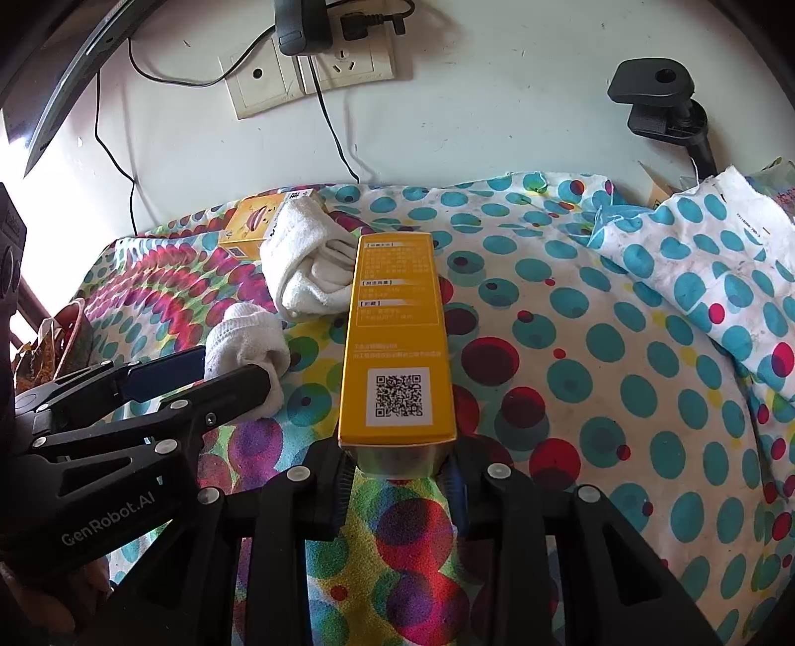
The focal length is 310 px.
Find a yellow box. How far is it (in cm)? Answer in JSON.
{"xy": [396, 407], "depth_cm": 7.7}
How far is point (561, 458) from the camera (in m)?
0.107
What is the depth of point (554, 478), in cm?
10.2
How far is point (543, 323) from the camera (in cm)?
15.2
